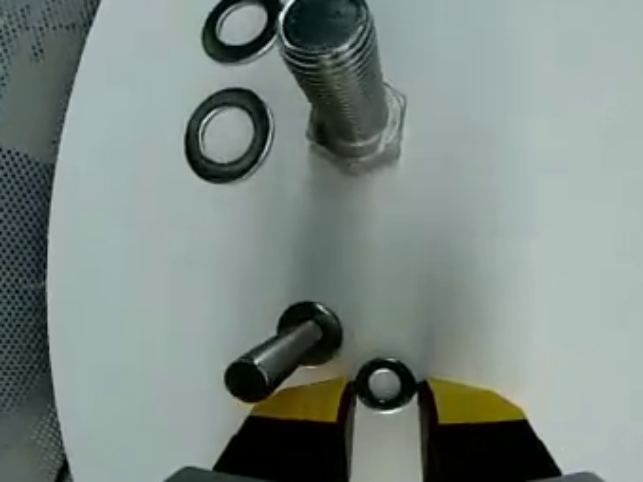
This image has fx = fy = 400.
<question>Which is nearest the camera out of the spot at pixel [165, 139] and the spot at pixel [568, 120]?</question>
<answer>the spot at pixel [568, 120]</answer>
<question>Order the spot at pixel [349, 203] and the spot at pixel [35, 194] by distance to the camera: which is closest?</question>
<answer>the spot at pixel [349, 203]</answer>
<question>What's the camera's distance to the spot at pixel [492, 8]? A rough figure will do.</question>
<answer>approximately 12 cm</answer>
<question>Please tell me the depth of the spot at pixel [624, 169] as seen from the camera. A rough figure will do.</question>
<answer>approximately 11 cm</answer>
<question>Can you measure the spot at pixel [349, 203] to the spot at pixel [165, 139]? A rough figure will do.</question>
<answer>approximately 8 cm</answer>
